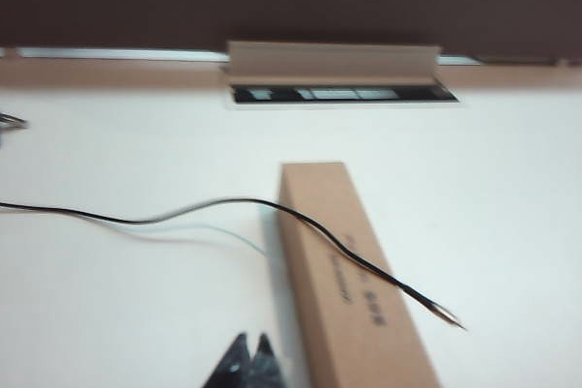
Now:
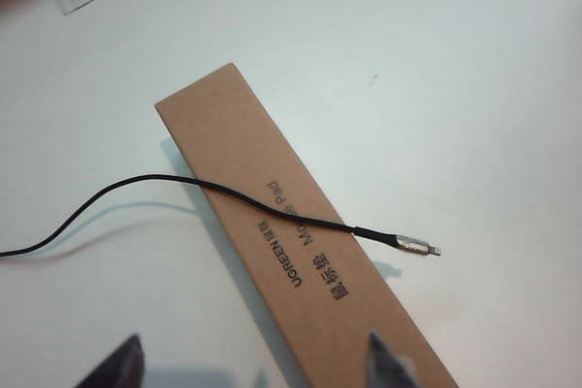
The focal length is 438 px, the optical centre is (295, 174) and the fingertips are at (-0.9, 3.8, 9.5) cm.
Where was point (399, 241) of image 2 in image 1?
[434, 305]
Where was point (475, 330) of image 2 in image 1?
out of view
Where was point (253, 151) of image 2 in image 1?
[342, 212]
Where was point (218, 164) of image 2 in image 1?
[313, 209]
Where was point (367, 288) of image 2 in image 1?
[402, 328]
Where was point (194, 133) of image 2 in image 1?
[304, 187]
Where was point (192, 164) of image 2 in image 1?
[295, 203]
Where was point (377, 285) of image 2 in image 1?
[410, 329]
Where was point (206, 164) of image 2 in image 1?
[305, 206]
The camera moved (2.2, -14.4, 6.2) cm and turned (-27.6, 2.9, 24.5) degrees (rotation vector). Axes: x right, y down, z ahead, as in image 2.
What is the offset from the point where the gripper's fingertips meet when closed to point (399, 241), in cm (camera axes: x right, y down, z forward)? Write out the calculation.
Same point in image 1: (434, 305)
Lens distortion: small
Corrected for the turn = (434, 305) rotated by (27.6, -2.9, -24.5) degrees = (407, 31)
Disparity in y = 31 - 241 = -210 px
Pixels from centre = 31 - 174 = -143 px
Depth = (focal length * move down - pixels from centre * move ahead) / disparity = (438 * (-14.4) - (-143) * 6.2) / (-210) = (-6307.2 - (-886.6)) / (-210) = -5420.6 / (-210) = 25.8 cm
Right of the camera = (x - centre x) * depth / focal length = (399 - 295) * 25.8 / 438 = 6.1 cm
Down from the camera = (y - centre y) * depth / focal length = (241 - 174) * 25.8 / 438 = 3.9 cm
Offset = (right, down, depth) - fingertips = (6.1, 3.9, 25.8) - (-0.9, 3.8, 9.5) = (7.0, 0.1, 16.3) cm
Between the fingers? no
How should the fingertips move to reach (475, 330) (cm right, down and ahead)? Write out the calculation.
Same point in image 1: out of view, so can't triangulate
Depth ~ 30.0 cm
Right of the camera ~ 12.2 cm
Down from the camera ~ 10.6 cm
Offset = (right, down, depth) - fingertips = (12.2, 10.6, 30.0) - (-0.9, 3.8, 9.5) = (13.1, 6.8, 20.5) cm
Between the fingers? no
